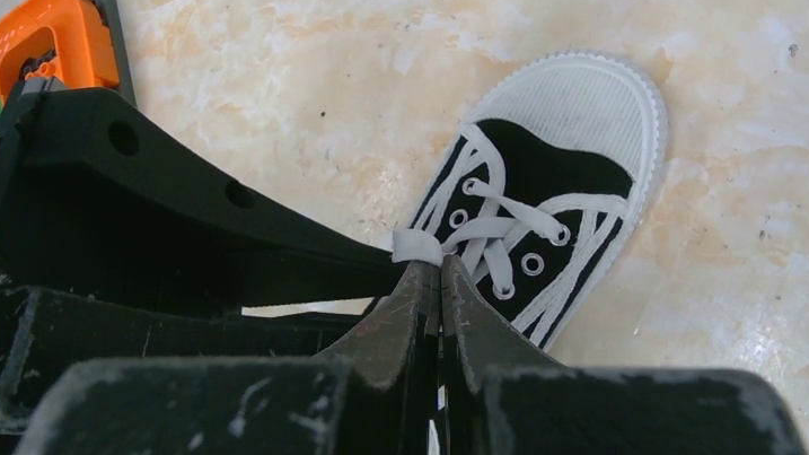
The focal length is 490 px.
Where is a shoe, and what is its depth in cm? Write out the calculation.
Pixel: (543, 185)
Edge pixels: (461, 129), (628, 236)
Span in pixels = √((628 - 461)² + (236 - 129)²) = 198 px
Actual span ≈ 8.5 cm
Depth = focal length × actual span / span in pixels = 490 × 8.5 / 198 = 21.0 cm
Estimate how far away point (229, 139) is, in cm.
31.9
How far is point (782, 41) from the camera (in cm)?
21.6
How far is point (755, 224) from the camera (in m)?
0.21
